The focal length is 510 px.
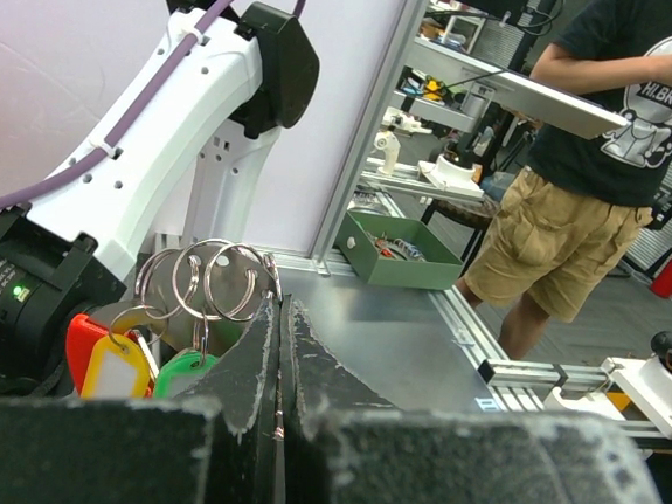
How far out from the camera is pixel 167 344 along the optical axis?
266mm

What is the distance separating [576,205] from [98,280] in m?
1.304

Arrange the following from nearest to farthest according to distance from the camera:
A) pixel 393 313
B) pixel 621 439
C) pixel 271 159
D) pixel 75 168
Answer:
pixel 621 439 < pixel 75 168 < pixel 271 159 < pixel 393 313

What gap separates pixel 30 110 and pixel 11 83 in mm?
42

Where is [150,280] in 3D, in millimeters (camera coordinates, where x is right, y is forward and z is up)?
(-106, 278, -16)

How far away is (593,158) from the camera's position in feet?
4.170

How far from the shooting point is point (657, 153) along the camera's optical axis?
121.8 centimetres

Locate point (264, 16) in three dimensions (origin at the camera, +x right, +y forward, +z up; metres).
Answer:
(-0.047, 0.325, 0.154)

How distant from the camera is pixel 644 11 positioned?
3.735 ft

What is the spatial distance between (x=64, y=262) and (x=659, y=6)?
1.315 metres

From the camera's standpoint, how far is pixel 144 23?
0.656 m

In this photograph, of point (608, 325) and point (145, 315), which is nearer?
point (145, 315)

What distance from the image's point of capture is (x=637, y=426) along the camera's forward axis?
827mm

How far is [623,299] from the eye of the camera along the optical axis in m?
3.501

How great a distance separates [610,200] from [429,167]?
473mm

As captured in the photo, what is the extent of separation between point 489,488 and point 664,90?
1.342m

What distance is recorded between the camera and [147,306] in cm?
26.3

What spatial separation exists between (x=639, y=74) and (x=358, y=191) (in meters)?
0.645

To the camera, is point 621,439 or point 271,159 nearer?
point 621,439

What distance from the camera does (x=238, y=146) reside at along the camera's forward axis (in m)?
0.416

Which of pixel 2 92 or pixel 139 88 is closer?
pixel 139 88

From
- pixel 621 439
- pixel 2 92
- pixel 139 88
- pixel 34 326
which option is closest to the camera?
pixel 621 439

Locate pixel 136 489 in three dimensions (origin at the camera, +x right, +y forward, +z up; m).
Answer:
(-0.012, 0.029, -0.014)
